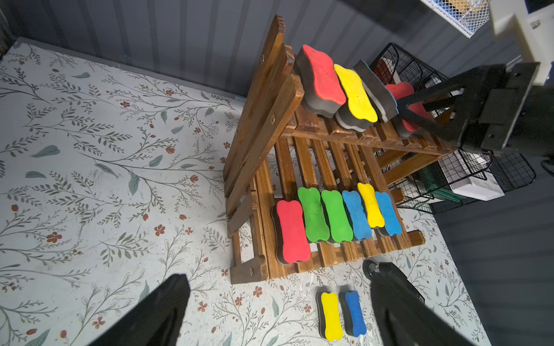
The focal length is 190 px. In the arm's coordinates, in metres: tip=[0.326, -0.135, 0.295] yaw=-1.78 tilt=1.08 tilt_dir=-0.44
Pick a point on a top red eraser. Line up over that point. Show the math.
Top red eraser: at (327, 89)
Where the gripper would land: (210, 298)
Gap right in the picture ≈ 0.042 m
Gap up in the picture ≈ 0.142 m
Picture right, in the arm's axes = (cos(yaw), sin(yaw)) = (cos(-1.78), sin(-1.78)) = (-0.208, -0.978)
Picture up, in the arm's axes = (-sin(yaw), cos(yaw)) = (0.978, -0.208)
Move = gap right × picture right + gap up × picture up = 0.042 × (-0.208, -0.978) + 0.142 × (0.978, -0.208) = (0.130, -0.071) m
New position = tip + move = (0.326, -0.135) + (0.130, -0.071) = (0.456, -0.206) m
Distance to move = √(0.130² + (-0.071)²) = 0.148 m
Lined up to begin with (within 0.02 m)? 0.148 ≥ 0.02, so no
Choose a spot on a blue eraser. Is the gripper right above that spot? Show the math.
Blue eraser: at (351, 196)
Where the gripper would land: (210, 298)
Gap right in the picture ≈ 0.166 m
Gap up in the picture ≈ 0.122 m
Picture right, in the arm's axes = (cos(yaw), sin(yaw)) = (cos(-1.78), sin(-1.78)) = (-0.208, -0.978)
Picture up, in the arm's axes = (-sin(yaw), cos(yaw)) = (0.978, -0.208)
Move = gap right × picture right + gap up × picture up = 0.166 × (-0.208, -0.978) + 0.122 × (0.978, -0.208) = (0.085, -0.188) m
New position = tip + move = (0.326, -0.135) + (0.085, -0.188) = (0.411, -0.323) m
Distance to move = √(0.085² + (-0.188)²) = 0.206 m
Lined up (within 0.02 m)? 0.206 ≥ 0.02, so no
